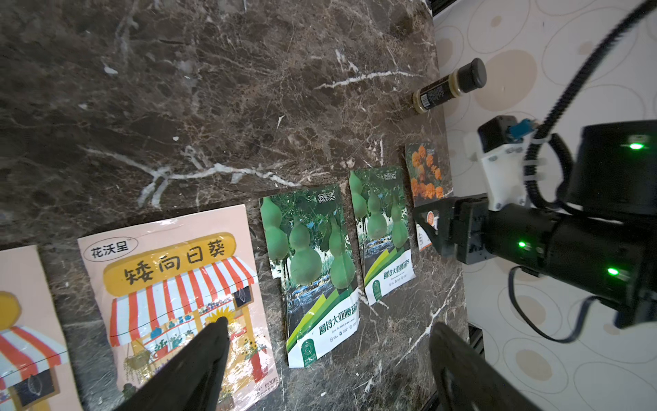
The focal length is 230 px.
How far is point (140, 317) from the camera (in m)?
0.164
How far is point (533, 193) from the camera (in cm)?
23.1
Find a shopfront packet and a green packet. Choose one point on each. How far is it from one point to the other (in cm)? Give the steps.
Shopfront packet: at (172, 271), depth ≈ 17.9 cm
Green packet: at (309, 247), depth ≈ 25.7 cm
Difference in the image plane ≈ 10.1 cm
Depth difference = 25.7 - 17.9 = 7.8 cm
Straight-line distance = sqrt(difference in the image plane^2 + depth difference^2) = sqrt(10.1^2 + 7.8^2) = 12.8 cm
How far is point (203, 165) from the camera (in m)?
0.201
